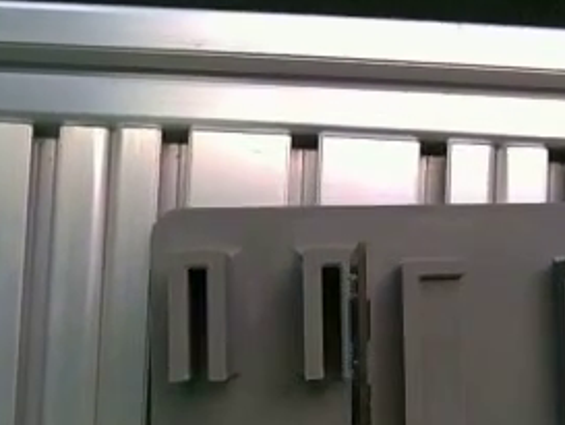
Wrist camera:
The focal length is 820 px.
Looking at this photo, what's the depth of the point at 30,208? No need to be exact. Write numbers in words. Two hundred fifty-two millimetres
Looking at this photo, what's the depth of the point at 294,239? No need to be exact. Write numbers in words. Two hundred forty-one millimetres
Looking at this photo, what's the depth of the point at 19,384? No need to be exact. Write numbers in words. Two hundred forty-five millimetres
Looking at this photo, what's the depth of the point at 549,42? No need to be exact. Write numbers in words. Two hundred fifty-seven millimetres
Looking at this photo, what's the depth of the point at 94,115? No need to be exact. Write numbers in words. Two hundred fifty-five millimetres
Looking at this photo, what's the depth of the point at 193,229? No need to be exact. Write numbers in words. Two hundred forty-three millimetres
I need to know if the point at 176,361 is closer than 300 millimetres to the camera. Yep
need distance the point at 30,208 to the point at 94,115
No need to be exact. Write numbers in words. Thirty-four millimetres
